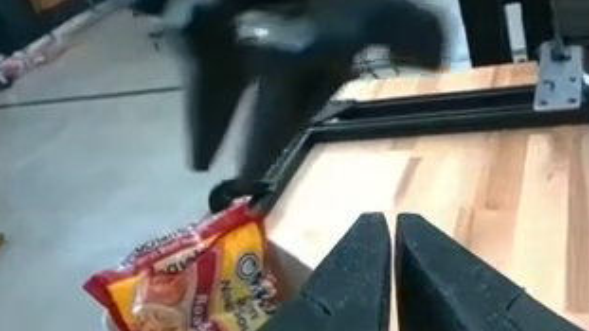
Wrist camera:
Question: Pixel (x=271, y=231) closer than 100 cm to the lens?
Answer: yes

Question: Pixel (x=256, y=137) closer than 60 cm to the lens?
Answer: yes

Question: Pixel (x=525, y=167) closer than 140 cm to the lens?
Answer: yes

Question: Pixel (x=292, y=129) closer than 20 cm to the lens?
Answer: no

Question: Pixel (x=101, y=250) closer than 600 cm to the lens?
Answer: yes

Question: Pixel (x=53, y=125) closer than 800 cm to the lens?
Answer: yes

